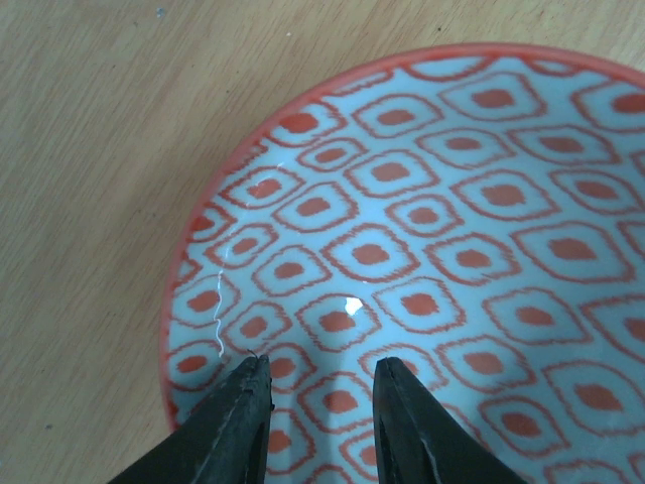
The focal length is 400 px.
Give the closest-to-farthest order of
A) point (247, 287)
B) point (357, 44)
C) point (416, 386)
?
point (416, 386) → point (247, 287) → point (357, 44)

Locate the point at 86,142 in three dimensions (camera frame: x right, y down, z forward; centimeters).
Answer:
(-8.5, -3.5, 14.2)

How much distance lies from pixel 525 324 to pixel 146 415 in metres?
0.137

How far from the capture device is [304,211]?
3.89 inches

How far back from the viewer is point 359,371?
0.377 feet

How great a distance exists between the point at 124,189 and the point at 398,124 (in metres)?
0.106

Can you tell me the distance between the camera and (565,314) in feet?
0.349

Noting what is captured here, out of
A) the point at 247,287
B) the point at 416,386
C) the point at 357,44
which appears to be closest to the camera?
the point at 416,386

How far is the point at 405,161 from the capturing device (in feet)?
0.306

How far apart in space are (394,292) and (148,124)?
104mm

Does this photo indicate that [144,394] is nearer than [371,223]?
No

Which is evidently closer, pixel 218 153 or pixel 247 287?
pixel 247 287

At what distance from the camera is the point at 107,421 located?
0.150 m

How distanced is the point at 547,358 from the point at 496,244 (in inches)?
1.38

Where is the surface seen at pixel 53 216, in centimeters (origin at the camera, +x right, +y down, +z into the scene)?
(-9.8, -0.8, 14.5)

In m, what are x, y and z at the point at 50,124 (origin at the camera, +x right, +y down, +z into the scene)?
(-0.098, -0.042, 0.142)

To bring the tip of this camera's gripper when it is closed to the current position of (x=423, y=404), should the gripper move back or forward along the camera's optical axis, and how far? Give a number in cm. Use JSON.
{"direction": "back", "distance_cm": 2.7}

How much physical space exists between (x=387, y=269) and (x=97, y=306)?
0.357ft

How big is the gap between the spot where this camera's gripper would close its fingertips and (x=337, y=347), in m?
0.019

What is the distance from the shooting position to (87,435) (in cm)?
15.1

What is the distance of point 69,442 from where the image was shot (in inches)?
5.95

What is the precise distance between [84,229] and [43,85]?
2.11 inches

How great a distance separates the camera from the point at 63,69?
140 mm

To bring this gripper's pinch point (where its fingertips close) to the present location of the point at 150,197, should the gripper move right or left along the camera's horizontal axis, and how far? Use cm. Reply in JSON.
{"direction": "left", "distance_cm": 6.2}

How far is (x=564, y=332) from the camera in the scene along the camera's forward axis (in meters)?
0.107

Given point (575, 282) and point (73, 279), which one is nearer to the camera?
point (575, 282)

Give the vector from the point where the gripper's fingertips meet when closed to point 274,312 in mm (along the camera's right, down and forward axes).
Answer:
(-12, -15, 8)
